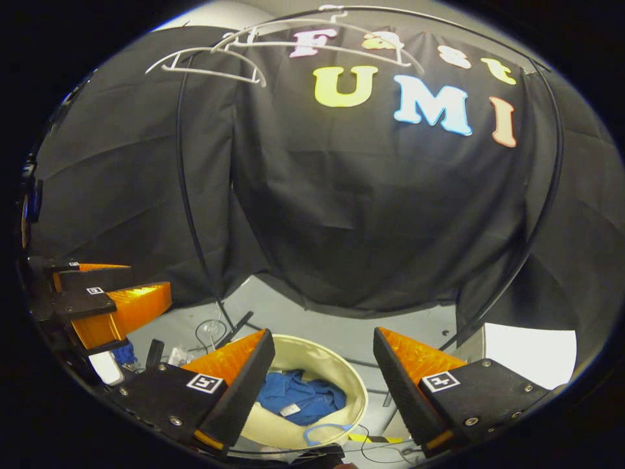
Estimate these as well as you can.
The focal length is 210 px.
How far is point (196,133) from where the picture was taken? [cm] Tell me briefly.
Its depth is about 83.8 centimetres.
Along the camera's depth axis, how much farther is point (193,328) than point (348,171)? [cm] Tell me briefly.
Around 32.3 centimetres deeper.
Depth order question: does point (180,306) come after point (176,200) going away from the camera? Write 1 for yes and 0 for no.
1
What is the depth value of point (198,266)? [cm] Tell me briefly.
117.8 centimetres from the camera.
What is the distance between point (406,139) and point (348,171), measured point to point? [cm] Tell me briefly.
Straight line: 30.2 centimetres.
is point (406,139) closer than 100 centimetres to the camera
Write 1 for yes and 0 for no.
1
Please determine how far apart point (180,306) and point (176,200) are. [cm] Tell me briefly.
It's about 94.9 centimetres.
